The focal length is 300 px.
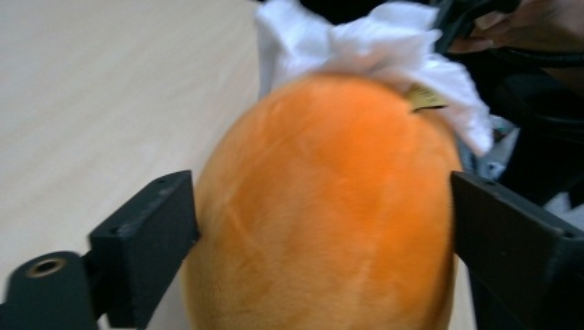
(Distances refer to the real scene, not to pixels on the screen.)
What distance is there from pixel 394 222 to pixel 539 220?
3.1 cm

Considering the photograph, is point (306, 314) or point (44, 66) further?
point (44, 66)

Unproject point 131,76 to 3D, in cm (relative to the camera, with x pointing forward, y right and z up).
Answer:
(26.8, -14.4, 8.0)

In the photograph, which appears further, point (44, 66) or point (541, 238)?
point (44, 66)

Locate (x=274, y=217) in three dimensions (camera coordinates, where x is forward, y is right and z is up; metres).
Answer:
(0.083, -0.005, -0.015)

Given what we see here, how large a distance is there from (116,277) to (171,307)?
4.02 inches

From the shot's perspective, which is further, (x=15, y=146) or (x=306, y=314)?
(x=15, y=146)

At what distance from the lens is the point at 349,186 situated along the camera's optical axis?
8.2cm

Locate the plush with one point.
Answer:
(324, 206)

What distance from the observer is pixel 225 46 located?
1.103ft

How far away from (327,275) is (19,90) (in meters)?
0.28

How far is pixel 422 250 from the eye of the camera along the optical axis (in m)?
0.08

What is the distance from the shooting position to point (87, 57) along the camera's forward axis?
275 millimetres

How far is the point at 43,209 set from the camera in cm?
17.0

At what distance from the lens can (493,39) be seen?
0.717ft

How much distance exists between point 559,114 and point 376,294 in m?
0.32

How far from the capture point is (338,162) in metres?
0.08

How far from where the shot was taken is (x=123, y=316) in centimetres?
6.2
